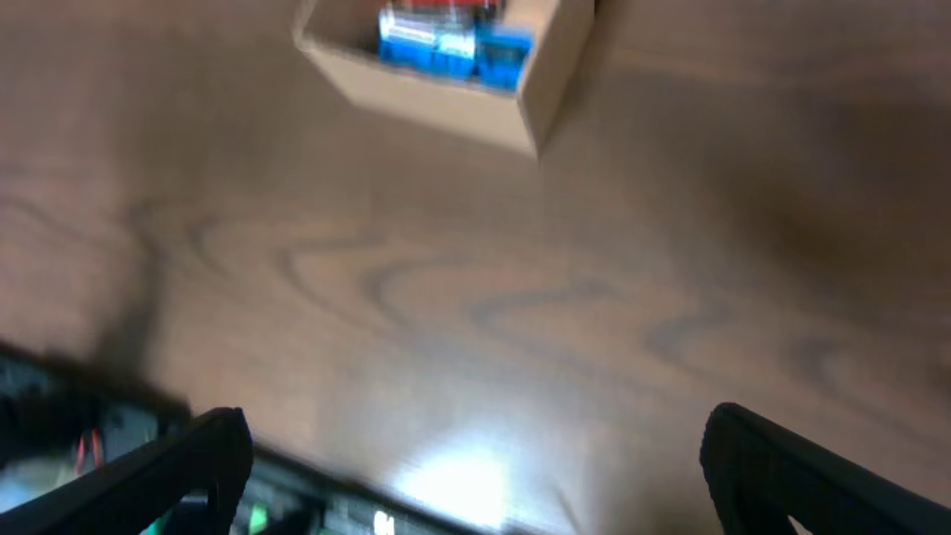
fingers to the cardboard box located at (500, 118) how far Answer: The separation between the fingertips and the cardboard box located at (500, 118) measures 28.8 centimeters.
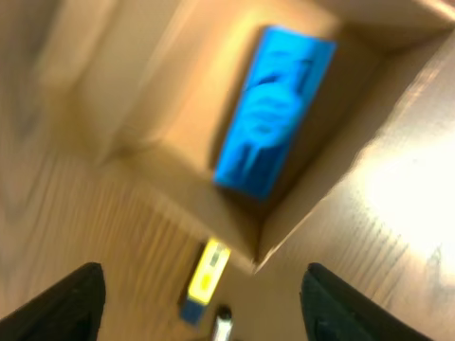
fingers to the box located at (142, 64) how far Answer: The separation between the fingertips and the box located at (142, 64) measures 17.1 centimeters.
